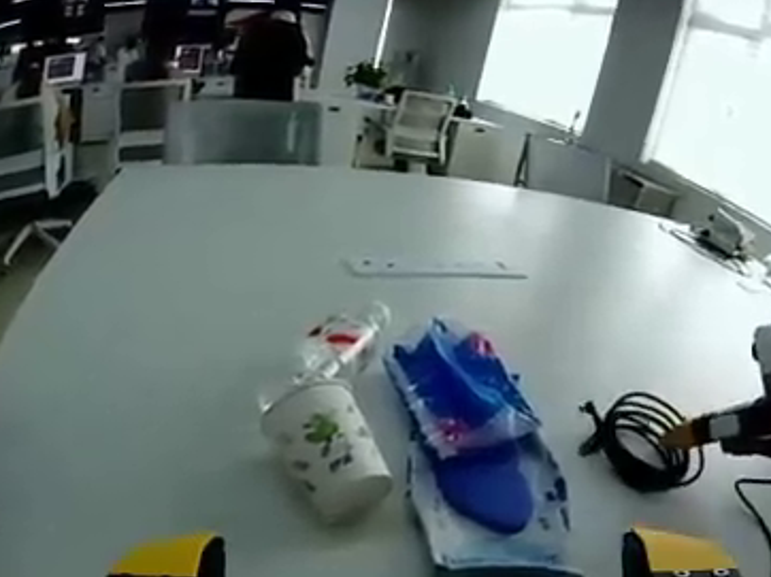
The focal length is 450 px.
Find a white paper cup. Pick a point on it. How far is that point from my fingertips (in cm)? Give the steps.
Where the fingertips would meet: pixel (415, 518), depth ≈ 12.4 cm
White paper cup: pixel (322, 441), depth ≈ 27.3 cm
Ahead = object depth - fingertip depth = 27.3 - 12.4 = 14.9 cm
Right of the fingertips ≈ -6.1 cm
Down from the fingertips ≈ 1.0 cm
Total distance = √(ahead² + right² + down²) = √(14.9² + (-6.1)² + 1.0²) = 16.1 cm
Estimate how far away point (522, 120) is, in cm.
369.7
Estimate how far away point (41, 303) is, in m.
0.389
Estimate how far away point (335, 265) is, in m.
0.603
